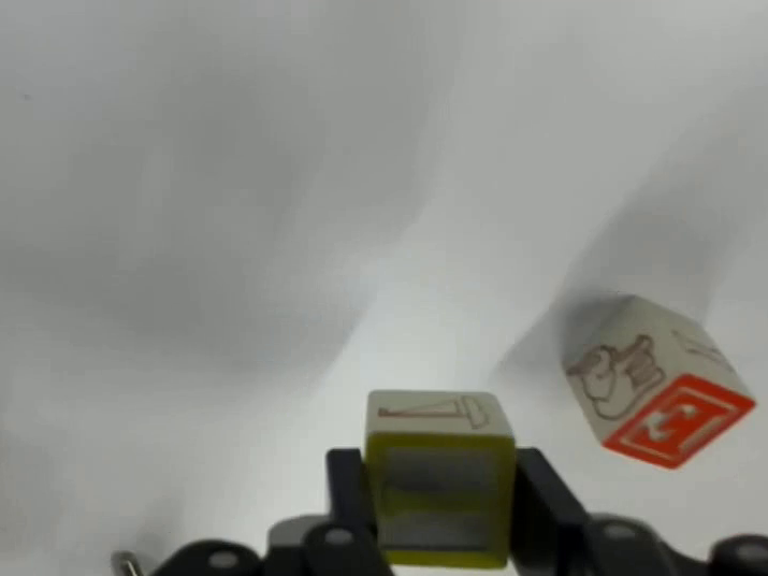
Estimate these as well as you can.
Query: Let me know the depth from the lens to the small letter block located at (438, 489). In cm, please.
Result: 16.0 centimetres
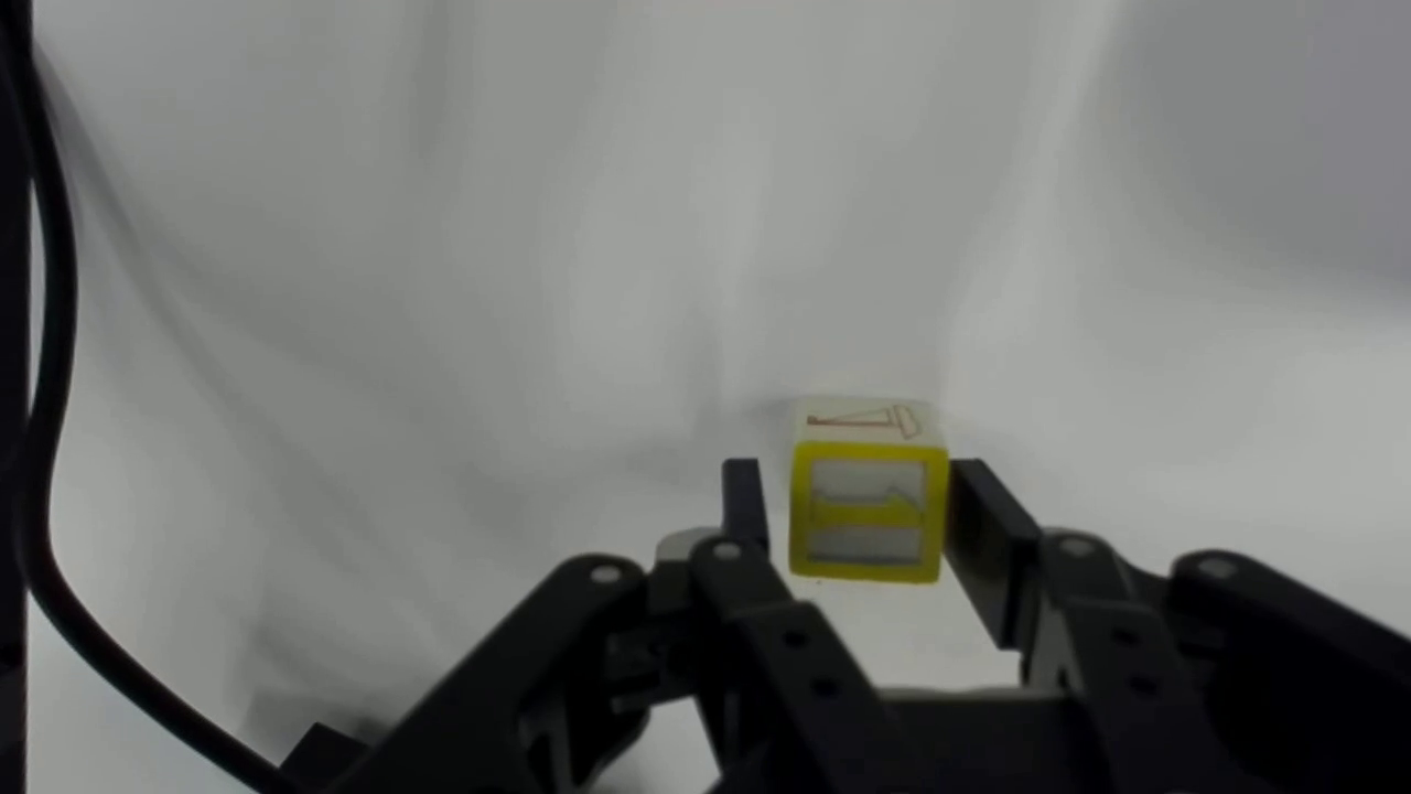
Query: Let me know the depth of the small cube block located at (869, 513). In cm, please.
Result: 15.8 centimetres
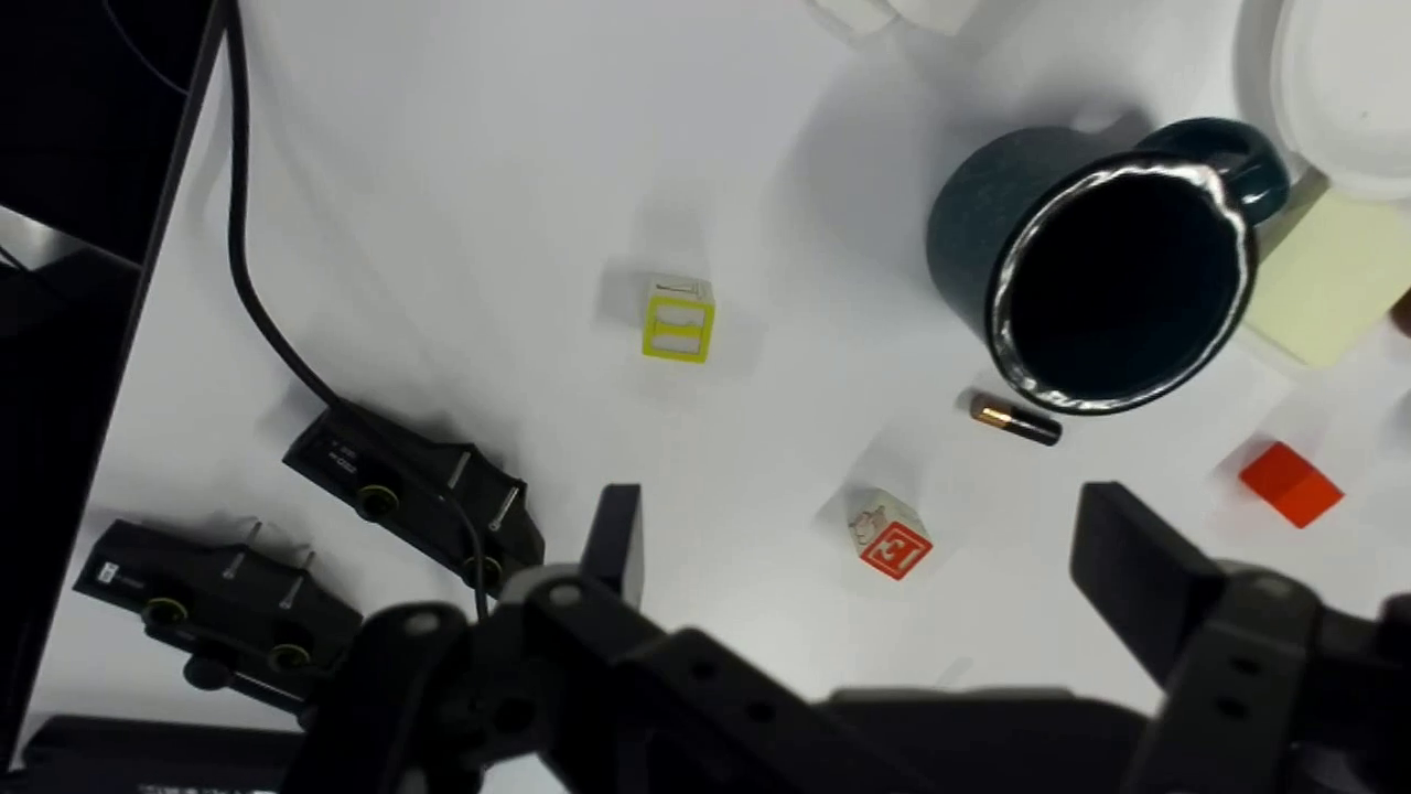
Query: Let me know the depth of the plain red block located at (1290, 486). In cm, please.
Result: 44.2 centimetres
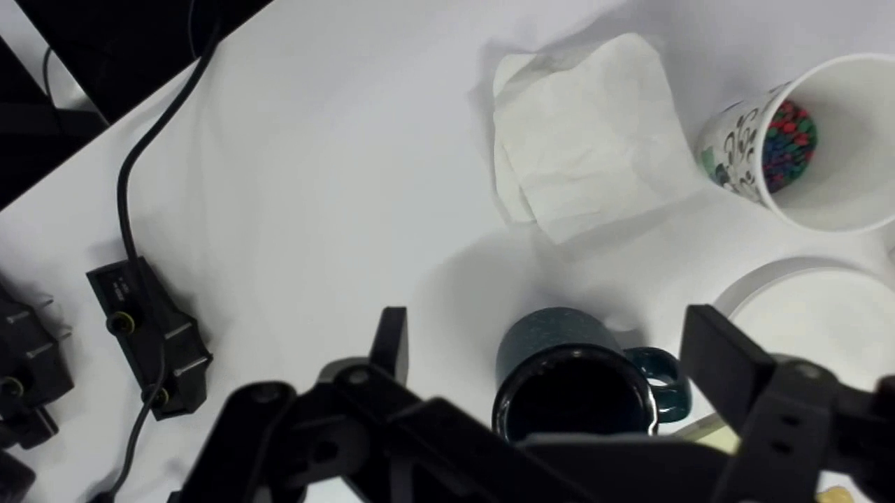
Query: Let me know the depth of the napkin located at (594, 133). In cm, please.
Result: 36.1 centimetres
